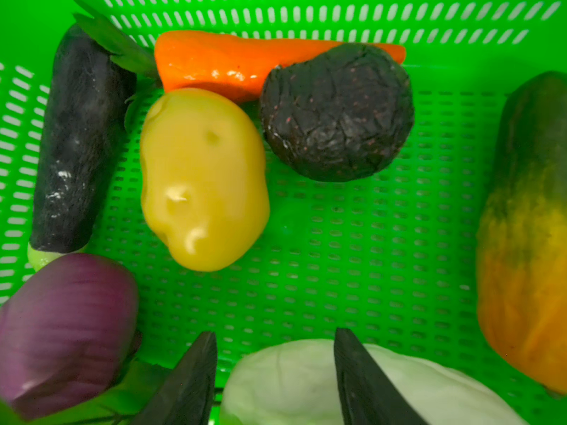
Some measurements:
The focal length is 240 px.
From the viewpoint of this photo, the white radish at <287, 383> is 107 millimeters away.
In the real scene, the yellow potato at <202, 176> and the green basket at <360, 239> are separated by 97 millimeters, point to point.
Of pixel <258, 247> and the yellow potato at <202, 176>, the one sitting further away is pixel <258, 247>.
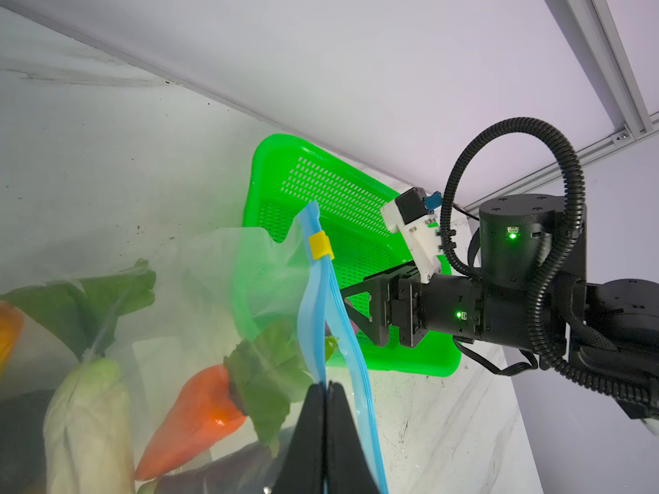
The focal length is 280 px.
From the viewpoint of this photo, the thin light blue zipper at <309, 325> is 103 millimeters away.
In the real scene, pixel <377, 260> and the thin light blue zipper at <309, 325> are separated by 443 millimeters, point to point.
Of pixel <8, 115> and pixel <219, 155>, the one sitting further away is pixel <219, 155>.
